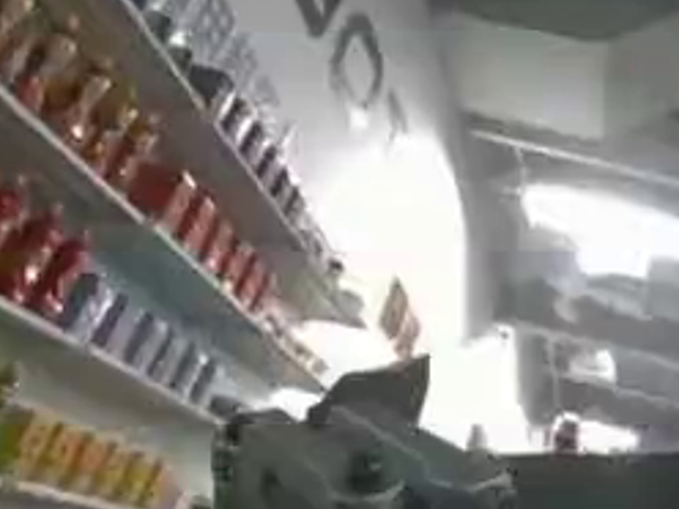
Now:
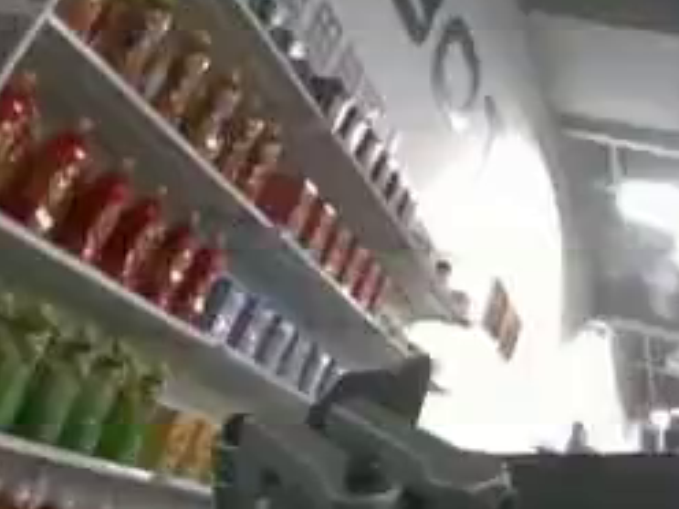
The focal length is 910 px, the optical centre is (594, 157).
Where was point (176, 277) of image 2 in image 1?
[33, 272]
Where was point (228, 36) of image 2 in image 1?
[100, 21]
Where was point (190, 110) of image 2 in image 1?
[53, 96]
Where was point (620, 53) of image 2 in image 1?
[526, 56]
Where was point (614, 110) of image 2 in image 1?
[522, 113]
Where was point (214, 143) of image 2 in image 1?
[81, 132]
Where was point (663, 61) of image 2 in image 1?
[569, 66]
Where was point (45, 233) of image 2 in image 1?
out of view
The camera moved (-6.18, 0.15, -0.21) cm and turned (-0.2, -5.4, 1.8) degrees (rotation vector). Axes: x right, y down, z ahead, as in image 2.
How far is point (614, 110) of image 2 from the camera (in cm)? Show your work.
In image 1: (522, 113)
Lens distortion: small
With the camera's turn undone = (522, 113) rotated by (0.2, 5.4, -1.8) degrees = (607, 111)
Shift in x = 607 - 614 = -7 px, too small to triangulate
Estimated depth ≈ 562.8 cm
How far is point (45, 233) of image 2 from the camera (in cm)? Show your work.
In image 1: out of view, so can't triangulate
Estimated depth ≈ 157.4 cm
